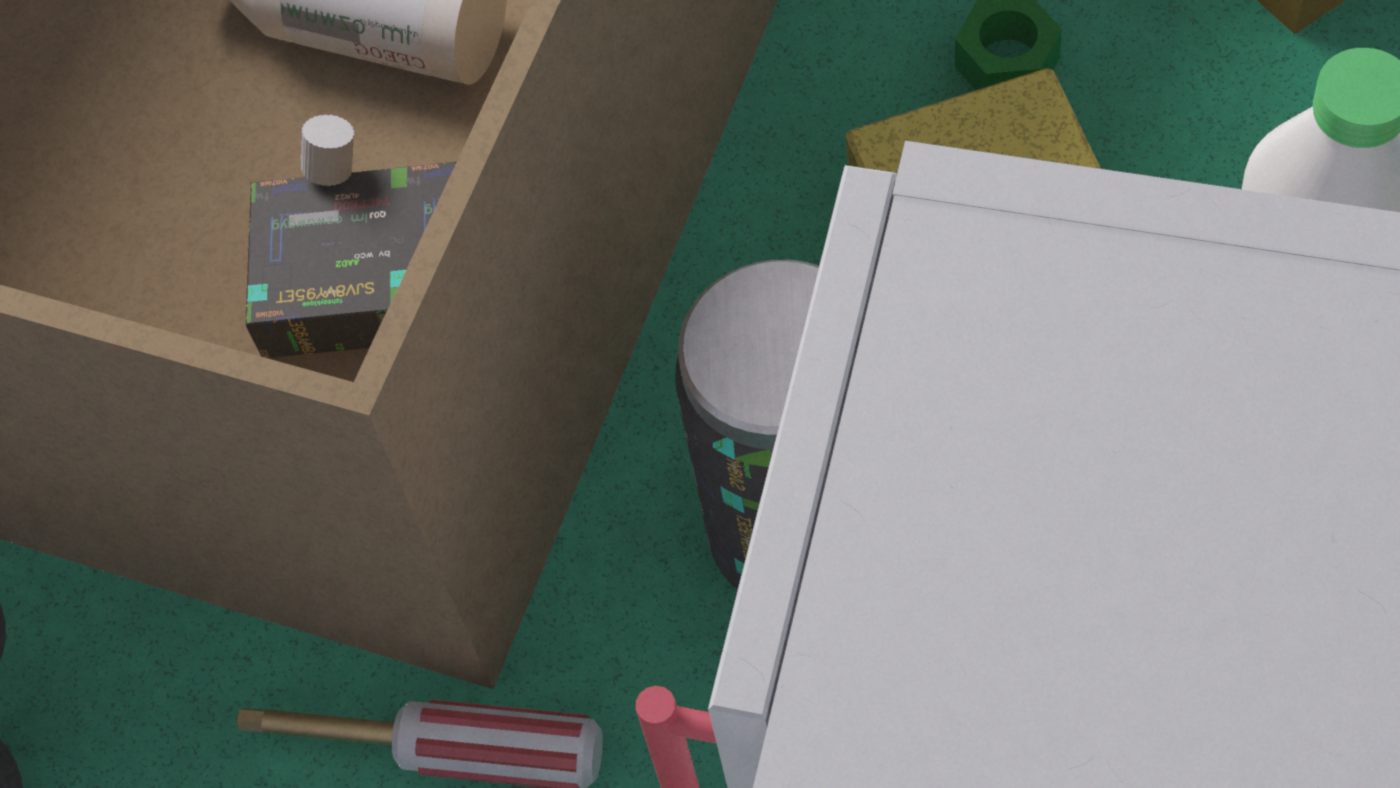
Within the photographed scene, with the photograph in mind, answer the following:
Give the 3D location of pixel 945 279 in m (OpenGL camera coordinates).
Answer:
(0.064, 0.030, -0.626)

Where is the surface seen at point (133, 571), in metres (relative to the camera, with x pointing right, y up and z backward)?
(-0.219, -0.069, -0.938)

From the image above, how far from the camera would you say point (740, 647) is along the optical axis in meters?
0.582

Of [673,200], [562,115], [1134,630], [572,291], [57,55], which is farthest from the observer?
[57,55]

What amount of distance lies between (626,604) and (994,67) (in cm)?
27.4

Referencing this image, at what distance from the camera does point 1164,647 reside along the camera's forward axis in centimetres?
57.2

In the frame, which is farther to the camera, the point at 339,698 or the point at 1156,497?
the point at 339,698

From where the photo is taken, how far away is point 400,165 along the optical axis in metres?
1.026

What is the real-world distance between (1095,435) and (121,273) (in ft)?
1.766

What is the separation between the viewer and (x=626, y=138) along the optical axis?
0.894 metres

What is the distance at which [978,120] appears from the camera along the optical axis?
0.969 meters

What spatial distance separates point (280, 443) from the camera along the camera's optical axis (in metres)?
0.764

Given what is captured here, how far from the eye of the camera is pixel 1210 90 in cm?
101.0

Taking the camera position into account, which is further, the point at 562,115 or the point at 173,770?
the point at 173,770

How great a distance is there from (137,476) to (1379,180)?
1.412 feet

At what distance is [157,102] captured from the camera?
1055 millimetres

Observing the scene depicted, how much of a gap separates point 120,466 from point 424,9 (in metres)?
0.263
